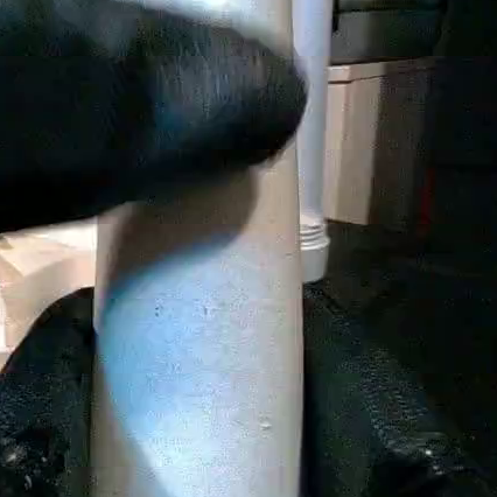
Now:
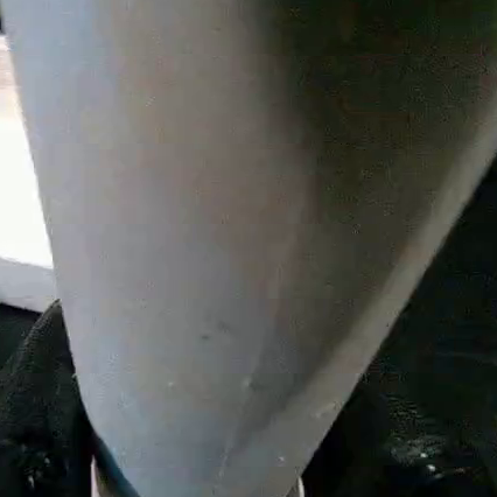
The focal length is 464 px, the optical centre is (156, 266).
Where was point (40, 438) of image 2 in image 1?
on the gripper
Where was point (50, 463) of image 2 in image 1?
on the gripper
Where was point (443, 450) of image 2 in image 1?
on the gripper
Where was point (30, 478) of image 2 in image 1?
on the gripper
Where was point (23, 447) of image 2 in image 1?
on the gripper
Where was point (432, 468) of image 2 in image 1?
on the gripper
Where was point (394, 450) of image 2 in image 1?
on the gripper
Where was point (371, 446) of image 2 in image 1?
on the gripper
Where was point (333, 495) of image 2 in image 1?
on the gripper
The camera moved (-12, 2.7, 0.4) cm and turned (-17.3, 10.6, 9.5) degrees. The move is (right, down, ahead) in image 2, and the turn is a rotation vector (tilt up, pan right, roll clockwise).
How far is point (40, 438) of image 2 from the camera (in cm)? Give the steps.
In image 1: it moves with the camera, so can't triangulate
Depth ≈ 6.8 cm
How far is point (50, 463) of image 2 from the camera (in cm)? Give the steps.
In image 1: it moves with the camera, so can't triangulate
Depth ≈ 6.6 cm
